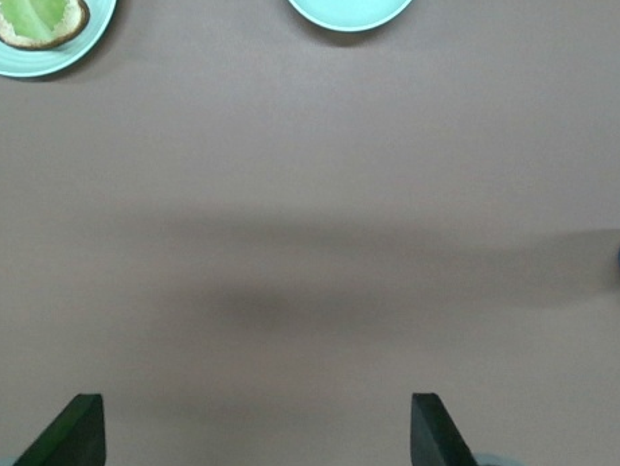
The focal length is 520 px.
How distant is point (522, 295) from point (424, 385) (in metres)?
0.145

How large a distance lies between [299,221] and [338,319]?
117 millimetres

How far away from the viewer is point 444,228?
55.0 centimetres

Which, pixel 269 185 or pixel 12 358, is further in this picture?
pixel 12 358

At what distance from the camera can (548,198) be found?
54.5cm

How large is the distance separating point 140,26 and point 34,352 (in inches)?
14.69

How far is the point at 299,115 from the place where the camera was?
20.50 inches

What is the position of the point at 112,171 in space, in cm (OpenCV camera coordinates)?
(-20.5, -6.4, 53.1)

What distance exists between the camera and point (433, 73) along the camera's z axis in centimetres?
51.4

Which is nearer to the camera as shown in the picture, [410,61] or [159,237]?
[410,61]

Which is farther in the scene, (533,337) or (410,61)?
(533,337)

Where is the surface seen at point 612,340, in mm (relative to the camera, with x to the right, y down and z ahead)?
(330, 116, 582)

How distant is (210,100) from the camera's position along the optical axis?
1.693 feet

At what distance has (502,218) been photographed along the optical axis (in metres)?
0.549

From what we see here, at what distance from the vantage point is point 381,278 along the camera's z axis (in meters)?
0.561

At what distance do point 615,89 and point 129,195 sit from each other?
1.653 feet

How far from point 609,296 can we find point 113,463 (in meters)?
0.587

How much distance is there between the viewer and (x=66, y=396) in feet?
1.930

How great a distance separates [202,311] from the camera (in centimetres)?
56.7

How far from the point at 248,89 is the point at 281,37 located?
61mm

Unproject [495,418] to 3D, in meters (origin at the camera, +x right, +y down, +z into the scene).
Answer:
(0.208, 0.208, 0.601)
